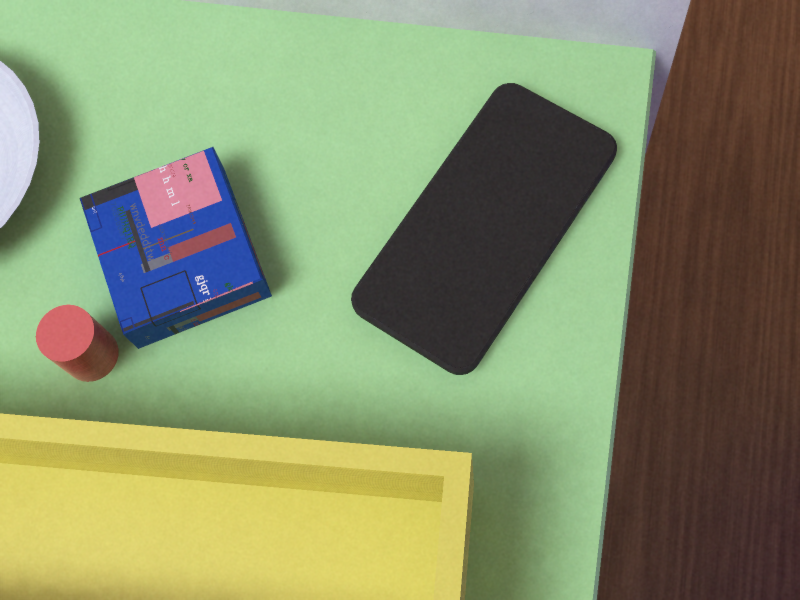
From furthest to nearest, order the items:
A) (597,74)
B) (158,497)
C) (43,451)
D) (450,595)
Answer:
1. (597,74)
2. (158,497)
3. (43,451)
4. (450,595)

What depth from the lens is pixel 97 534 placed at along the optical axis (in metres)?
0.542

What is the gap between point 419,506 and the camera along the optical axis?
21.07 inches

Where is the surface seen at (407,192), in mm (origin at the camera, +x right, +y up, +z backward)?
(4, 56, -592)

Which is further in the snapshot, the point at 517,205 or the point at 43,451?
the point at 517,205

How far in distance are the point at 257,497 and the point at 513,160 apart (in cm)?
21.4

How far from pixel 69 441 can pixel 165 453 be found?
42 mm

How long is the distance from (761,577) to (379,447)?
0.818 metres

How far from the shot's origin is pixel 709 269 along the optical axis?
1273 millimetres

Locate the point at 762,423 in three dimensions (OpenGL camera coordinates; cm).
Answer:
(39.0, -13.3, -121.3)

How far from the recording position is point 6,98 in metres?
0.610

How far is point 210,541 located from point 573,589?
0.172 metres

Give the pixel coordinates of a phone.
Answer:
(484,228)

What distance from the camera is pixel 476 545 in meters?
0.530

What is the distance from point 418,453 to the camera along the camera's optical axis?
0.471 metres

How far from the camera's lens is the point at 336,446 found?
0.474 meters

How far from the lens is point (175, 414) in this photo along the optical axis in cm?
56.2

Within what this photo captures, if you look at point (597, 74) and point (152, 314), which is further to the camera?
point (597, 74)
